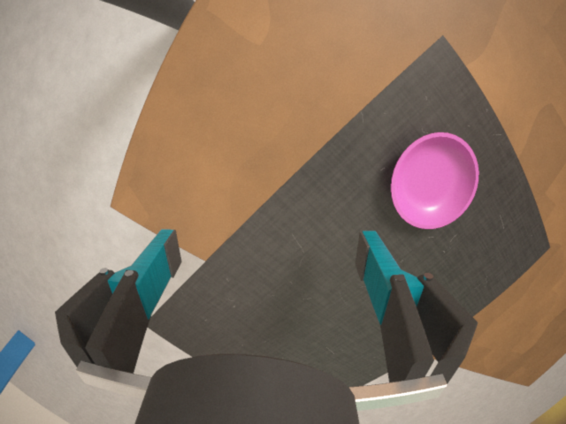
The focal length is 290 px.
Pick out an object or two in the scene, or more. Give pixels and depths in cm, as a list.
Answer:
- bowl (434, 180): 20.6 cm

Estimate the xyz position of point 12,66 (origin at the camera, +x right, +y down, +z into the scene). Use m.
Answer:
(-1.135, -0.611, 0.717)

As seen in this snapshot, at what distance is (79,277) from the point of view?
1131 millimetres

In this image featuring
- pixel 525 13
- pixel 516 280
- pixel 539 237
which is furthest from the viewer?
pixel 516 280

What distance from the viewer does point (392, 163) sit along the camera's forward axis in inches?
8.15

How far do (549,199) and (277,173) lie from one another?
0.926ft

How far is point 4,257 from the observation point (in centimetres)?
113.9

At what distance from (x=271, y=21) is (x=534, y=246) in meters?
0.340

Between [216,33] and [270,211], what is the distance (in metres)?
0.142

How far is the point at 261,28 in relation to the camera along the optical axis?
6.73 inches

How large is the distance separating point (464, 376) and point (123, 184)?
203.3 centimetres

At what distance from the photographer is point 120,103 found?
2.644ft

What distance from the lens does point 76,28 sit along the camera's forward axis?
685 millimetres

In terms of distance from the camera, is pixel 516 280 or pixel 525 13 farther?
pixel 516 280

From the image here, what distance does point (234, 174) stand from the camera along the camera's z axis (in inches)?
8.51

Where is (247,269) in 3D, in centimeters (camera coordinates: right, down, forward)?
(-3.2, 5.1, 25.2)

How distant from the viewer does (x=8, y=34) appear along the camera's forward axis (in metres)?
0.652

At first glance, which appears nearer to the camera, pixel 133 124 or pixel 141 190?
pixel 141 190
